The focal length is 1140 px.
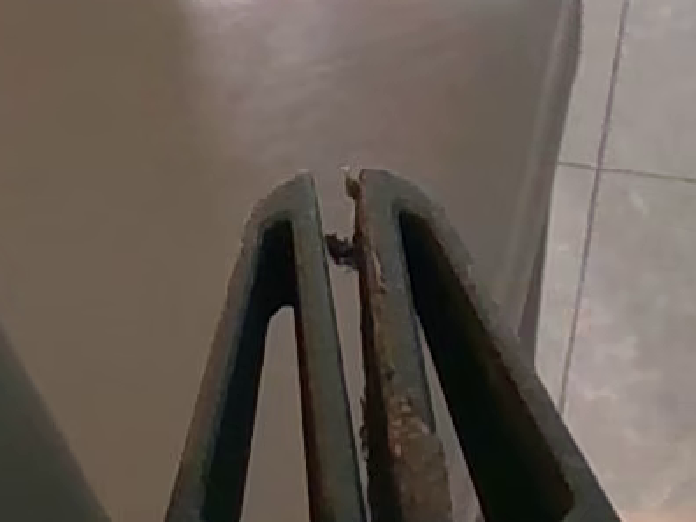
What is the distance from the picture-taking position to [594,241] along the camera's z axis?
121.3 centimetres

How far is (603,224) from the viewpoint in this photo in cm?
123.2

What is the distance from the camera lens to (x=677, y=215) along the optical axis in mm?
1239

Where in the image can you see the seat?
(183,81)

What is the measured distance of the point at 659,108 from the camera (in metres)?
1.38

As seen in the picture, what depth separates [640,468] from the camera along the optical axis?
1.00m

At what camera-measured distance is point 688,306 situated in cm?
114.0
